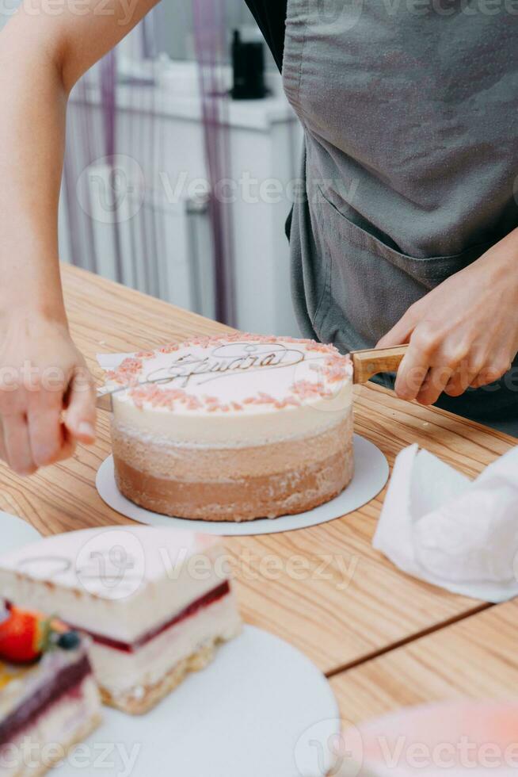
- I need the width of the round layered cake seen at x=234, y=426.
- approximately 18.3 cm
- How long would the white round plate seen at x=324, y=513 be if I held it up to a ruler?
- approximately 21.8 cm
- The cake knife seen at x=359, y=365 is how far from the white round plate seen at x=324, y=513?
- approximately 14.3 cm
